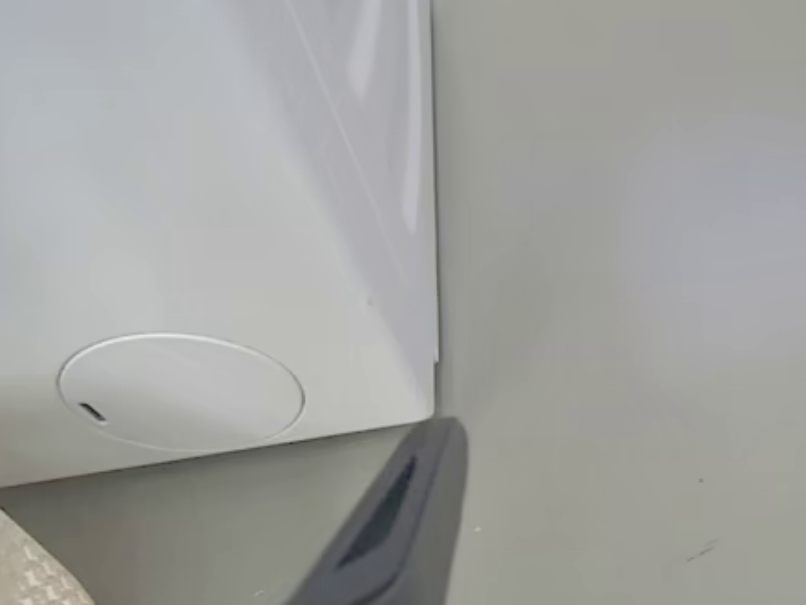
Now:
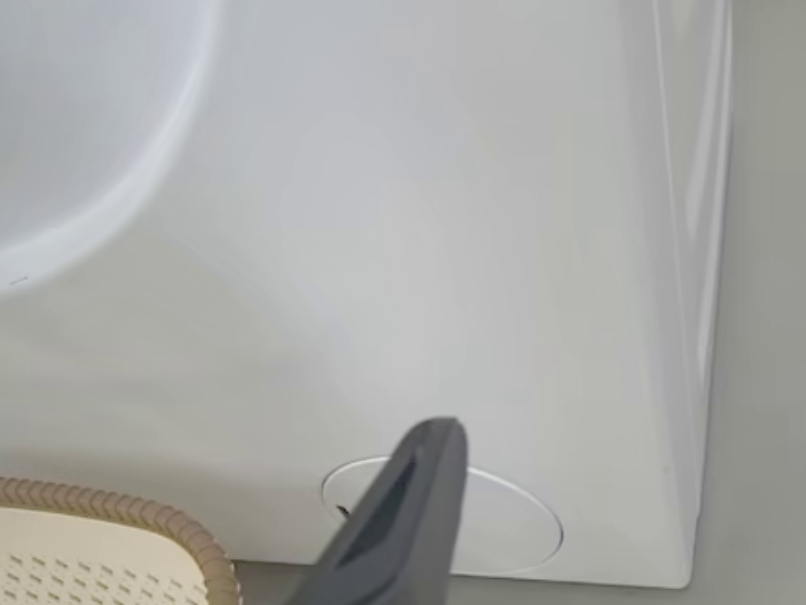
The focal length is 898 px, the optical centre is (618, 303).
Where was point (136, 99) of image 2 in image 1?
out of view
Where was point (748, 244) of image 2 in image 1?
[461, 115]
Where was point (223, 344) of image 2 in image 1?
out of view
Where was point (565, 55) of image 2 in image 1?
out of view
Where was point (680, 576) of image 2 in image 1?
[424, 405]
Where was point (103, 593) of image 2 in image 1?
out of view
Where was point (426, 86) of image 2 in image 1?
out of view
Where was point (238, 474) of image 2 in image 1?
out of view
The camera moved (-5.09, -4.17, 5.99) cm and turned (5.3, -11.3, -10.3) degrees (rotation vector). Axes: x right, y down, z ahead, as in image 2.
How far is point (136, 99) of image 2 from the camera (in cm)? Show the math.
Match in image 1: out of view, so can't triangulate
Estimated depth: about 26.0 cm
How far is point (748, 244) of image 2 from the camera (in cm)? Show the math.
Match in image 1: (461, 115)
Lens distortion: small
Without the rotation = (461, 115) rotated by (-5.3, 11.3, 10.3) degrees = (668, 193)
Parallax in x = 668 - 748 = -80 px
Pixels from centre = 668 - 618 = 50 px
Depth = (focal length * move right - pixels from centre * move ahead) / parallax = (898 * (-5.09) - 50 * 5.99) / (-80) = (-4570.82 - 299.5) / (-80) = -4870.32 / (-80) = 60.9 cm
